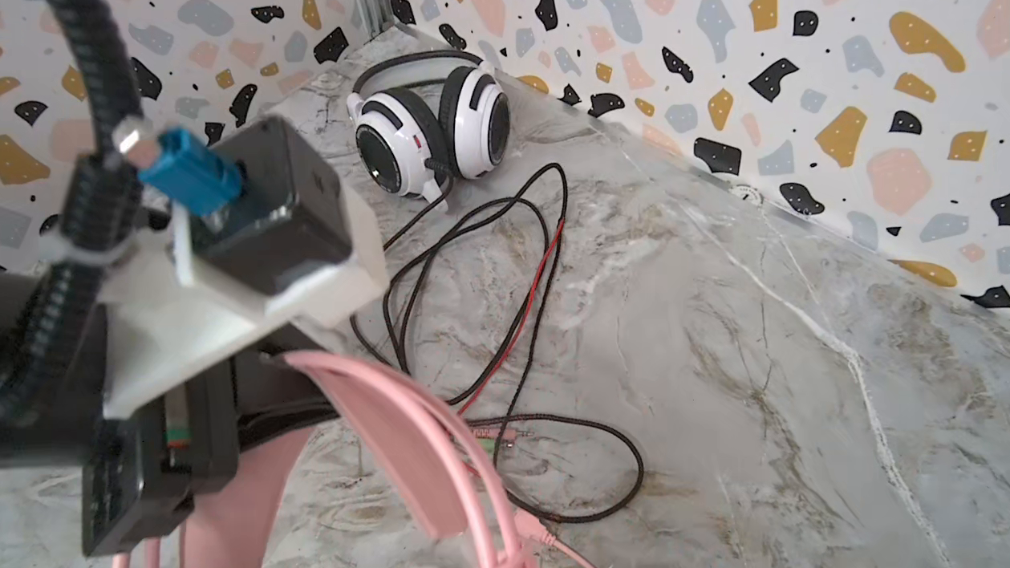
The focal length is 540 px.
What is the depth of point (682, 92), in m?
0.589
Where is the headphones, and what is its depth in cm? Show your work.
Pixel: (419, 148)
Opposite edges: (359, 154), (498, 86)
Apparent size = √((498 - 359)² + (154 - 86)²) = 155 px
Actual size ≈ 15.2 cm
Distance = focal length × actual size / apparent size = 540 × 15.2 / 155 = 53.0 cm
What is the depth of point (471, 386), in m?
0.463
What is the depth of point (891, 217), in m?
0.534
